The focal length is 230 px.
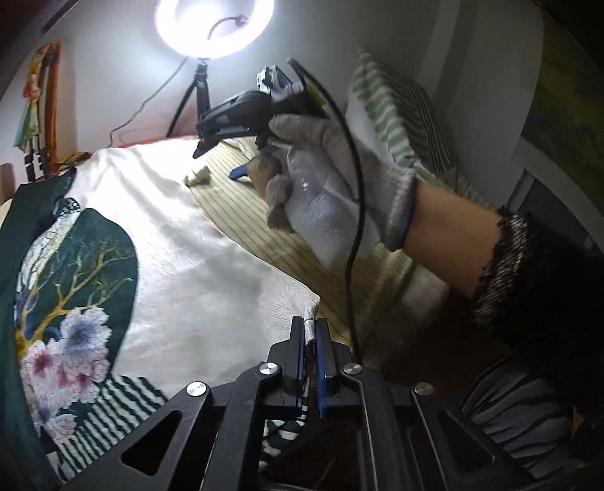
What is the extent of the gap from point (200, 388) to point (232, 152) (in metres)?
0.42

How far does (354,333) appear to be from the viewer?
0.16m

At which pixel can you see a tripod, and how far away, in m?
(202, 87), 0.381 m

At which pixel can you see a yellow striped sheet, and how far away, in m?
[245,211], 0.254 m

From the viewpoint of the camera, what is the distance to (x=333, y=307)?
18.1 cm

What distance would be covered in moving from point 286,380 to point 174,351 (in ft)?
0.28

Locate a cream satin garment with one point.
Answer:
(196, 272)

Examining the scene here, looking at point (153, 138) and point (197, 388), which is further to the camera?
point (153, 138)

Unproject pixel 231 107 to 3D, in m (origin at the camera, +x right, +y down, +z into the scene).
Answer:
(-0.069, -0.148, 0.180)

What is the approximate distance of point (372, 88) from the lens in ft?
2.04

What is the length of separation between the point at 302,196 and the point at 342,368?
12.2 cm

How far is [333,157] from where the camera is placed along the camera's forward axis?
0.16 metres

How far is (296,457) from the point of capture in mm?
94

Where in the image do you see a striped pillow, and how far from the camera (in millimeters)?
[399,110], 625 millimeters

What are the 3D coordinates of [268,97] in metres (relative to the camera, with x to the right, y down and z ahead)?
(-0.032, -0.151, 0.174)

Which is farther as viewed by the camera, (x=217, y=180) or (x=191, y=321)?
(x=217, y=180)

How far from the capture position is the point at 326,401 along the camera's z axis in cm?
6.7

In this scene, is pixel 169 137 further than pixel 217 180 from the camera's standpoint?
Yes

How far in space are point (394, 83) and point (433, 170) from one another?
1.326ft

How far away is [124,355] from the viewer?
0.343 ft

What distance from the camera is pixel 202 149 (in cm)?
24.1
